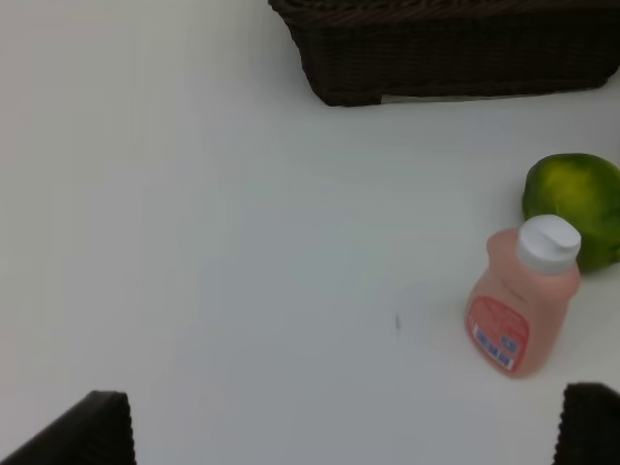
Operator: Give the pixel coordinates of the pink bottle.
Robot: column 520, row 302
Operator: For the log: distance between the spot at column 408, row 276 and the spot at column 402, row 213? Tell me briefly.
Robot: It comes to 5.2 cm.
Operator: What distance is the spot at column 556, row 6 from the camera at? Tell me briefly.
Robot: Estimated at 43.4 cm.
